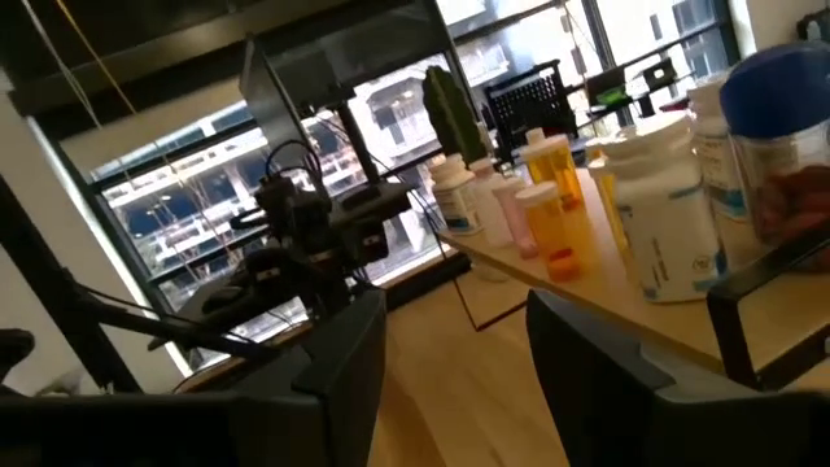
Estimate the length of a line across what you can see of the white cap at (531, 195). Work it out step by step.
Physical span: about 2.4 cm
Endpoints: (518, 200), (556, 188)
Span in the image = sqrt((556 - 518)^2 + (200 - 188)^2) = 40 px
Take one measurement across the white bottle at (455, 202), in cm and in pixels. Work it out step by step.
Physical span: about 8.4 cm
Endpoints: (449, 157), (460, 234)
Span in the image = sqrt((460 - 449)^2 + (234 - 157)^2) = 78 px
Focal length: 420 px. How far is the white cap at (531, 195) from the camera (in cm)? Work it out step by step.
Depth = focal length * physical span / span in the image = 420 * 2.4 / 40 = 25.2 cm
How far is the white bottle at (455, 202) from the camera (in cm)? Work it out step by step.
Depth = focal length * physical span / span in the image = 420 * 8.4 / 78 = 45.2 cm
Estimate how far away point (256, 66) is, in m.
1.183
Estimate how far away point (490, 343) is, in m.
0.525
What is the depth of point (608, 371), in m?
0.070
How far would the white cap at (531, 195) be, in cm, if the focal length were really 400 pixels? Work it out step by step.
Depth = focal length * physical span / span in the image = 400 * 2.4 / 40 = 24.0 cm
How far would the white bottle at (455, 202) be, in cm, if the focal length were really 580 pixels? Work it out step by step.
Depth = focal length * physical span / span in the image = 580 * 8.4 / 78 = 62.5 cm
